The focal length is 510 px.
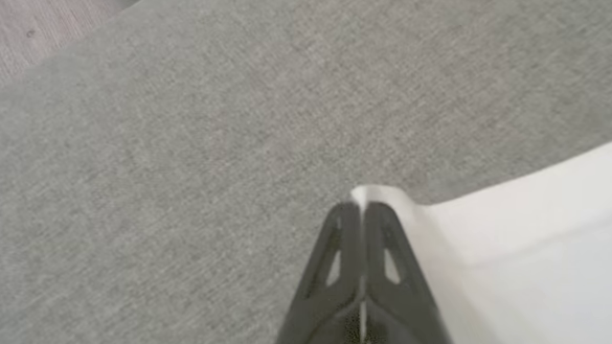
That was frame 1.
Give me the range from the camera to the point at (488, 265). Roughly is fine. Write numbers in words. eleven centimetres
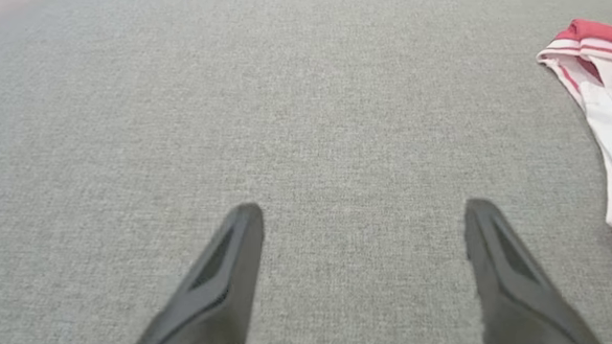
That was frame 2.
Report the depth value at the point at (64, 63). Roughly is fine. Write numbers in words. thirty-five centimetres
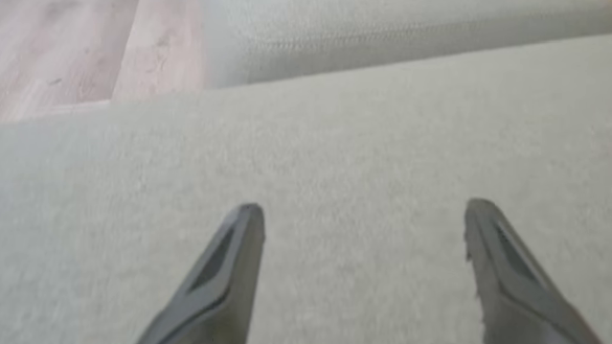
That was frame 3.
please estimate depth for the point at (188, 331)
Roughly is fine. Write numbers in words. eight centimetres
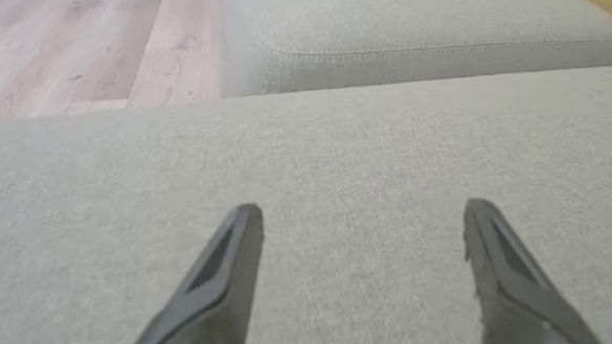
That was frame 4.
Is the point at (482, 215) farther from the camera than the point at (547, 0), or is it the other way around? the point at (547, 0)
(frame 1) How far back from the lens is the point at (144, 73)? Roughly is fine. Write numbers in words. sixteen centimetres
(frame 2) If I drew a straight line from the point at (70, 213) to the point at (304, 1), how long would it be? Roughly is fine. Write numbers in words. twenty-six centimetres
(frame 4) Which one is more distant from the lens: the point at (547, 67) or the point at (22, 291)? the point at (547, 67)
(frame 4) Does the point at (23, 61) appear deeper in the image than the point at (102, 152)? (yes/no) yes
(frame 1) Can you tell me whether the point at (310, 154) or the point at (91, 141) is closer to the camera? the point at (310, 154)
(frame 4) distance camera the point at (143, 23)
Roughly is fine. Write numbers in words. one hundred seventy-three centimetres
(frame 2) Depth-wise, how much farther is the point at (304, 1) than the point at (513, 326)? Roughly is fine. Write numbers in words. thirty-four centimetres
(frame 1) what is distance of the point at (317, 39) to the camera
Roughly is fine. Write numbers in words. fifteen centimetres
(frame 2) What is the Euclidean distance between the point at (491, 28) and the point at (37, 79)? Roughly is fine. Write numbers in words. thirty centimetres
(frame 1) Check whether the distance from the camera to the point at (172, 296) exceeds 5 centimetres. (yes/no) yes
